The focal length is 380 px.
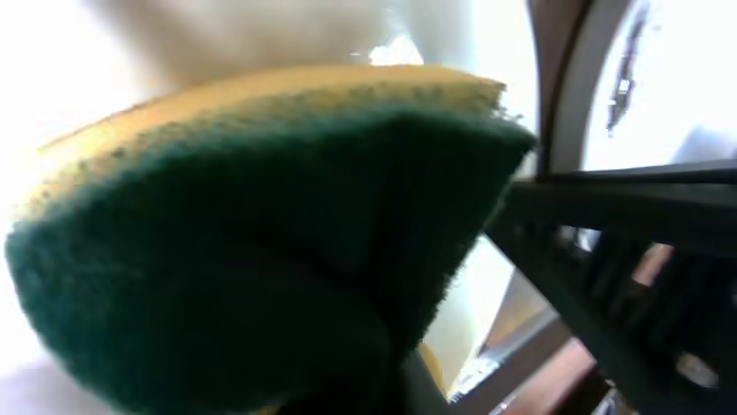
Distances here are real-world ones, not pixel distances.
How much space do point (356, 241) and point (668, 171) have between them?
0.079m

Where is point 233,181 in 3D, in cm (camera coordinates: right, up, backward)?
(-2.1, 0.4, -5.9)

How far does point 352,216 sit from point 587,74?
0.409 ft

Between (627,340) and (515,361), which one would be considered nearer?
(627,340)

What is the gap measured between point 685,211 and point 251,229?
83 mm

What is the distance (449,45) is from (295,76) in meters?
0.050

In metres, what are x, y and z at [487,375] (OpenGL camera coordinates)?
(0.064, -0.090, -0.201)

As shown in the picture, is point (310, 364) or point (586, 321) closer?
point (310, 364)

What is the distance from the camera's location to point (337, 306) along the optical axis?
6.6cm

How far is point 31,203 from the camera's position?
0.056 meters

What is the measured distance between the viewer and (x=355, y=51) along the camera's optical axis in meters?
0.080

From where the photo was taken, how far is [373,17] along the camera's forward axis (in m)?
0.081

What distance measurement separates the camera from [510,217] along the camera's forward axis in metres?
0.105

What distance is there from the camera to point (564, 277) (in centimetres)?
9.7

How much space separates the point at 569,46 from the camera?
0.439ft

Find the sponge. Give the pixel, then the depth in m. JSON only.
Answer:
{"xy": [266, 232], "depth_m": 0.062}

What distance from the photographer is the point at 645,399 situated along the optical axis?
8.5 centimetres

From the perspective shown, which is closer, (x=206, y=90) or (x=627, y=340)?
(x=206, y=90)
